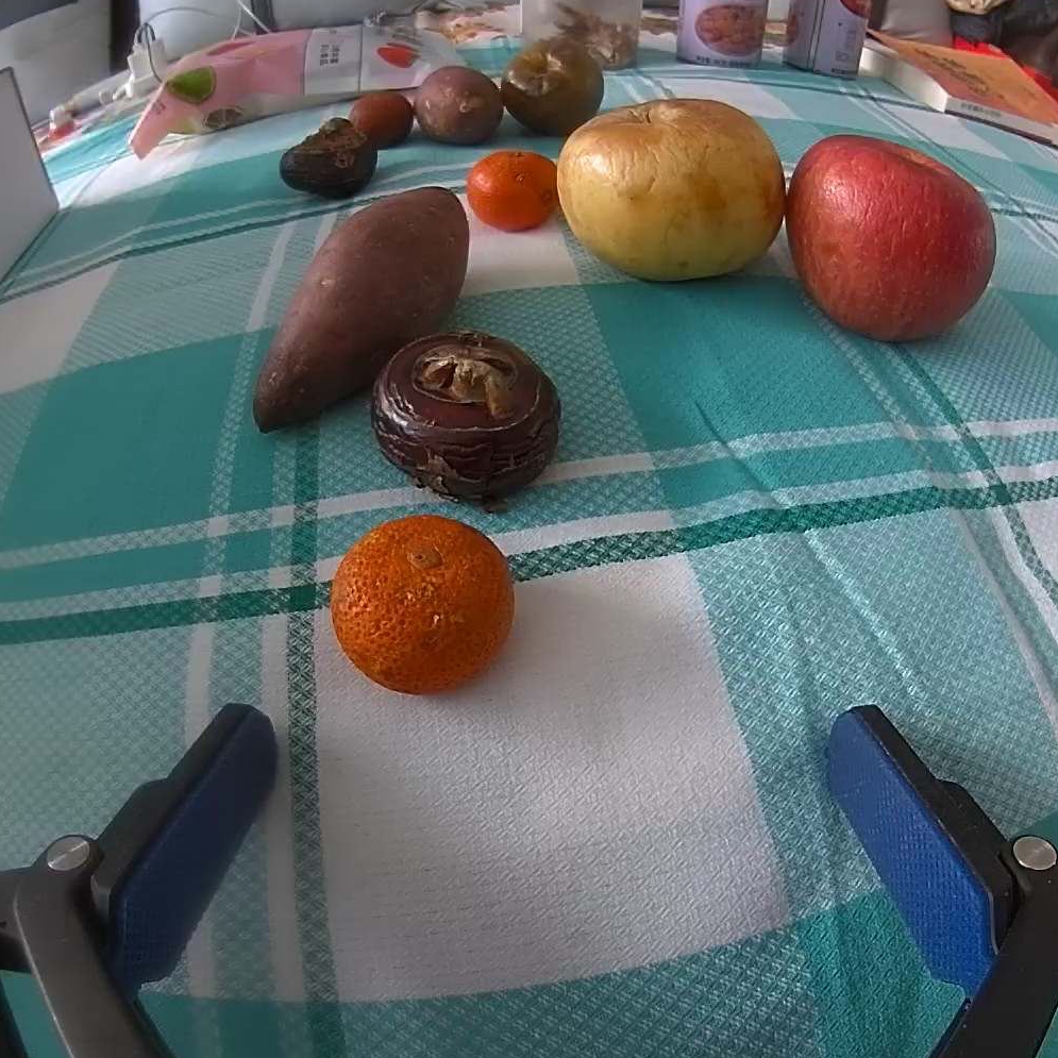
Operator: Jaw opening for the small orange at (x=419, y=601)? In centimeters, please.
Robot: Somewhere near 3.1 centimeters.
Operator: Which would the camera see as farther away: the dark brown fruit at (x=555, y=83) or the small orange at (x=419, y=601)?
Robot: That's the dark brown fruit.
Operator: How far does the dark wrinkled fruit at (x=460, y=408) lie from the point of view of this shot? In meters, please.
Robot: That's 0.131 meters.
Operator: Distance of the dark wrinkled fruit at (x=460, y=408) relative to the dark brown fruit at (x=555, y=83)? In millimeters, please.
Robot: It comes to 209 millimeters.
